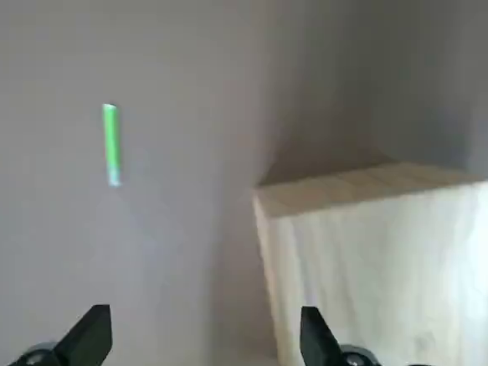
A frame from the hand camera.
Would the gripper still be short of the green stick located at (110, 142) after advancing 0.6 meters in the direction it points? Format: JSON
=> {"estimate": false}
teleop check: sideways distance from claw to the green stick located at (110, 142) in m? Format: JSON Use signs: + is right.
=> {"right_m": -0.184}
How much higher or lower than the tool line is the green stick located at (110, 142), as seen by the wrist camera in m? Format: JSON Use signs: + is up.
=> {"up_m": 0.105}
